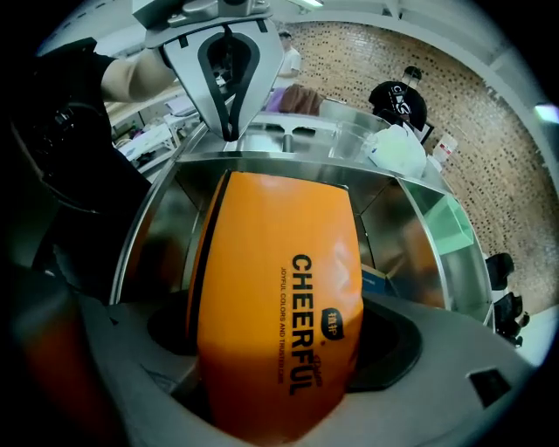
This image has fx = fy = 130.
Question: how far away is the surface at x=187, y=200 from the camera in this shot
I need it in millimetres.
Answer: 128

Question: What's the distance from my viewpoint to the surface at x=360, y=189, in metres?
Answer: 0.124

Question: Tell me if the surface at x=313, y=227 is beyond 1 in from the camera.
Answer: yes

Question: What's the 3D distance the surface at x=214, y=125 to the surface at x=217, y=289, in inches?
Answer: 4.4

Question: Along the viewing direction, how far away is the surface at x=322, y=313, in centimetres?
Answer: 6.7

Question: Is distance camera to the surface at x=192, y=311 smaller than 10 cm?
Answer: yes

